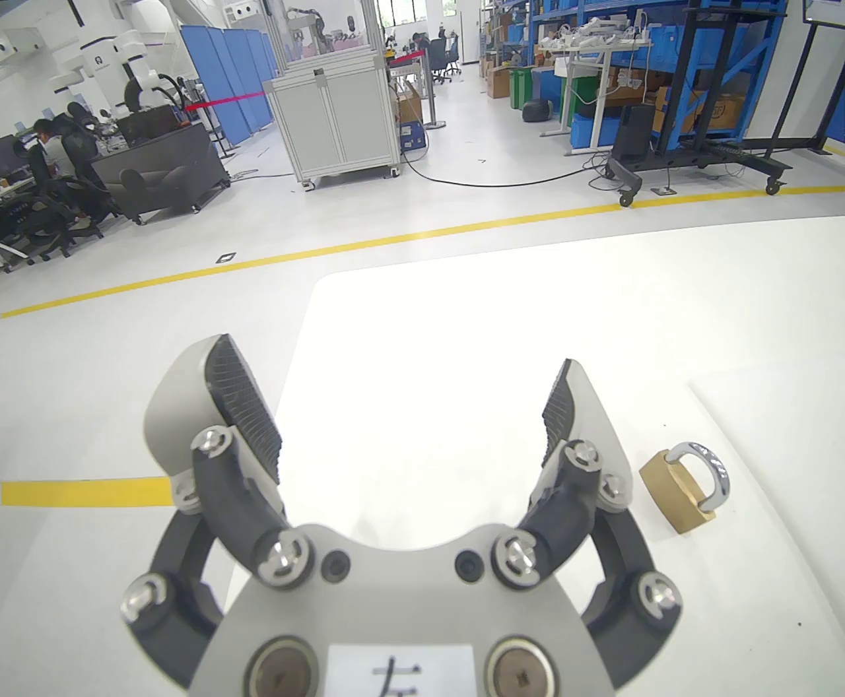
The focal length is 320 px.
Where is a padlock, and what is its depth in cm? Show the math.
Pixel: (670, 485)
Opposite edges: (670, 451), (711, 519)
Span in the image = √((711 − 670)² + (519 − 451)²) = 79 px
True span ≈ 4.4 cm
Distance from the camera = focal length × true span ÷ span in the image = 320 × 4.4 ÷ 79 = 17.8 cm
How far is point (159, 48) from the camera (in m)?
4.839
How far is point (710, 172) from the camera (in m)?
2.025
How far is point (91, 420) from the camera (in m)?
1.336
